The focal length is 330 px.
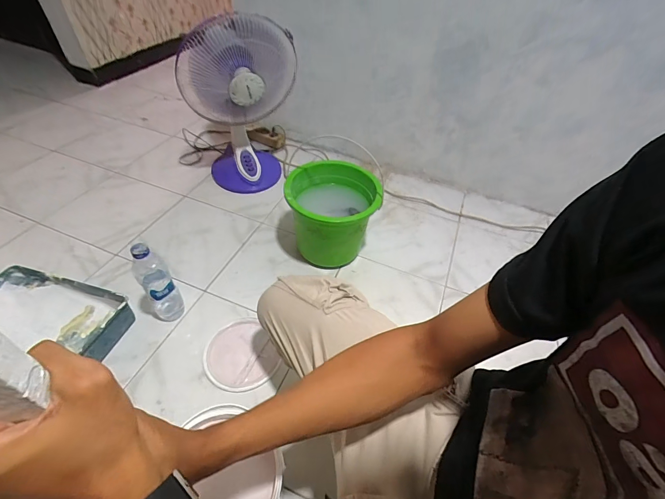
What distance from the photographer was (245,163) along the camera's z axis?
121.6 cm

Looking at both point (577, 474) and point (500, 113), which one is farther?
point (500, 113)

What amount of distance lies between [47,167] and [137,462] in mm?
1419

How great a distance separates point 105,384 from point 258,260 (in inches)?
31.18

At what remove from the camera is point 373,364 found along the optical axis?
13.98 inches

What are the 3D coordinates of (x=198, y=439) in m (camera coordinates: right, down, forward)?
(-0.127, 0.180, 0.315)

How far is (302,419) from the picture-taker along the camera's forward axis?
0.33 meters

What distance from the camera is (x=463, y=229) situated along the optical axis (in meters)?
1.14

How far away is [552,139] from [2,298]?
1.60 m

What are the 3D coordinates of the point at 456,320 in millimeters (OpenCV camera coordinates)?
(126, 73, 339)

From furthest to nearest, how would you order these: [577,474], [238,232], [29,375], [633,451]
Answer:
[238,232] → [577,474] → [633,451] → [29,375]

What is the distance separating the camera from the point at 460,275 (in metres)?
0.99

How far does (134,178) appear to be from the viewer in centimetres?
124.3

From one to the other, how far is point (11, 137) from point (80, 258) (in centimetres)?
87.1

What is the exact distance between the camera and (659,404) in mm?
187

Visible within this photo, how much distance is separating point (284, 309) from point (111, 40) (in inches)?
77.39

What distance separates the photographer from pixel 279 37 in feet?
3.12

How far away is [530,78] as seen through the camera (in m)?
1.02

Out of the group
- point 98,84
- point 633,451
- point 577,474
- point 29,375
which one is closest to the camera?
point 29,375

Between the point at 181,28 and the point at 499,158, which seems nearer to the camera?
the point at 499,158

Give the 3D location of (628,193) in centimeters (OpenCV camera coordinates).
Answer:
(20.0, -3.8, 22.5)

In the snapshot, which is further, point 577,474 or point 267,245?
point 267,245

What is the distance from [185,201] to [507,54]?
1.18 m
